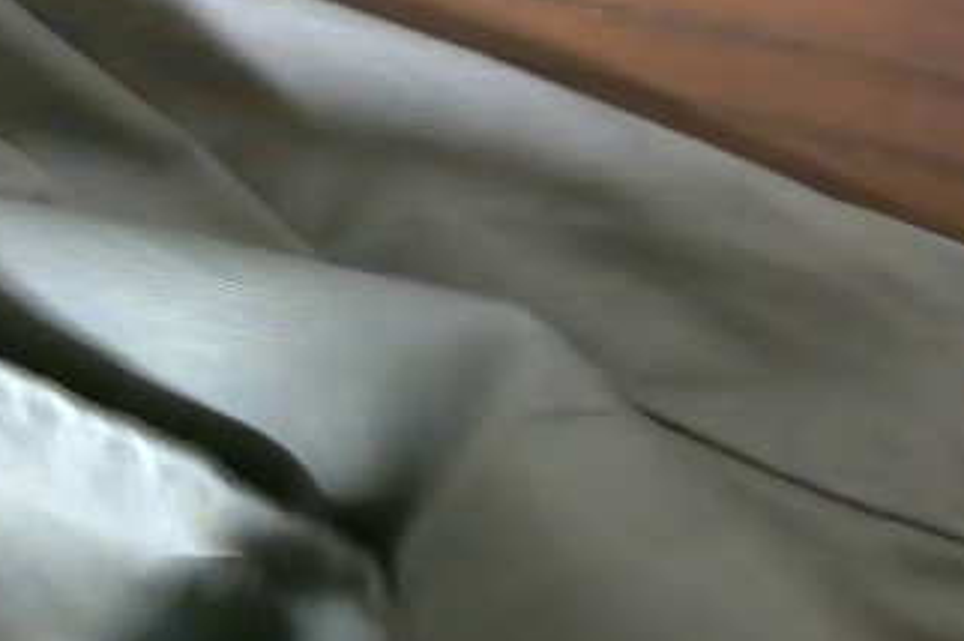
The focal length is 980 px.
The cloth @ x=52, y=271, left of the hand or right of it? -> left
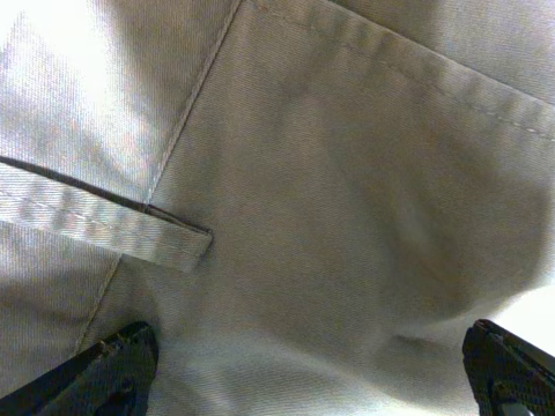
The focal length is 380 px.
The cloth @ x=413, y=149, left of the hand or right of it? -> right
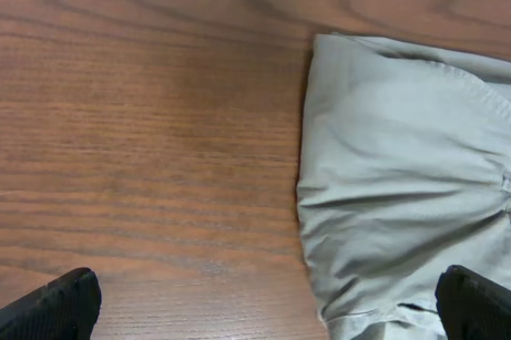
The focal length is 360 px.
The cloth @ x=440, y=126, left of the hand or right of it? -> right
